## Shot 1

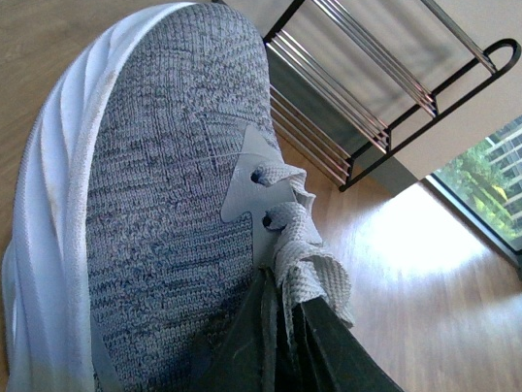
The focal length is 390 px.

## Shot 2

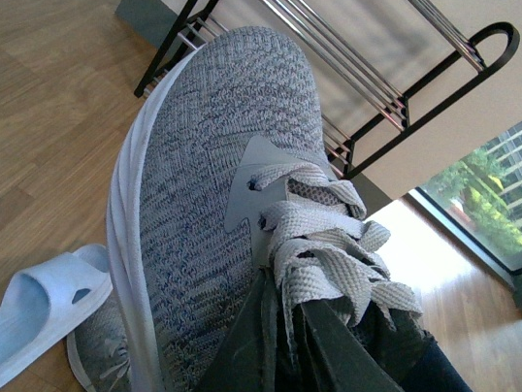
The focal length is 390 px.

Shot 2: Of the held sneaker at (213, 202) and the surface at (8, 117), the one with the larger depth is the surface at (8, 117).
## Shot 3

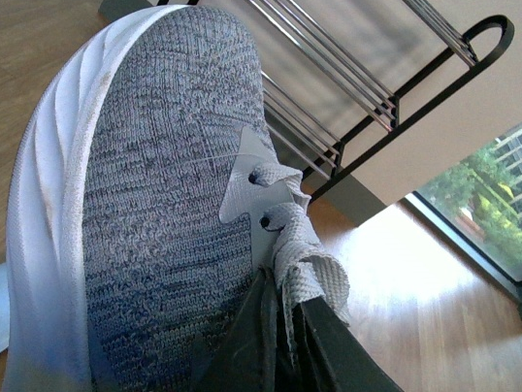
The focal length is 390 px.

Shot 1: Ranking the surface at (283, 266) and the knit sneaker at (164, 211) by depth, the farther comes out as the knit sneaker at (164, 211).
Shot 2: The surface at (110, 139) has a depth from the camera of 0.77 metres.
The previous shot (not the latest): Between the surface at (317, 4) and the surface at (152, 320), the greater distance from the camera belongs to the surface at (317, 4).
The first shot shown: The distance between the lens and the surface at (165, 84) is 0.14 metres.
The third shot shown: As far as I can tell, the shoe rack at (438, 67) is 0.75 metres from the camera.
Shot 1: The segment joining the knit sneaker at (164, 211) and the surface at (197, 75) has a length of 0.06 metres.
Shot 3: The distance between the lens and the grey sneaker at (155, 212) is 0.11 metres.
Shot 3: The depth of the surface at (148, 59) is 0.13 metres.
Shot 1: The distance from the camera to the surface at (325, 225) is 1.10 metres.
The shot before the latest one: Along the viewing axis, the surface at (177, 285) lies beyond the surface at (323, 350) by 0.04 metres.
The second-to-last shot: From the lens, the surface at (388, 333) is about 0.11 metres away.
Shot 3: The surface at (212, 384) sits 0.06 metres from the camera.
